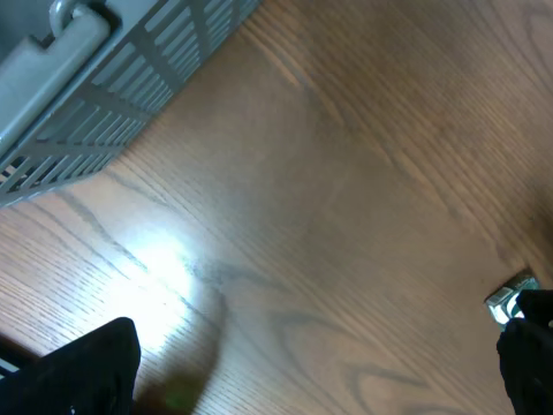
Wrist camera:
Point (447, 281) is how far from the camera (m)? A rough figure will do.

Approximately 0.44 m.

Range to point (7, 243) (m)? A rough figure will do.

That's 0.39 m.

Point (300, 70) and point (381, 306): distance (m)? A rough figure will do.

It comes to 0.28 m.

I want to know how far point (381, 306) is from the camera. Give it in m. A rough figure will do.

About 0.43 m.

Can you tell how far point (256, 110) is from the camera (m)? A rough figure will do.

Estimated at 0.40 m.

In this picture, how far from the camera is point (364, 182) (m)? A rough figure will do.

Estimated at 0.42 m.

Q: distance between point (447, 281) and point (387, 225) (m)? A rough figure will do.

Around 0.11 m, point to point.

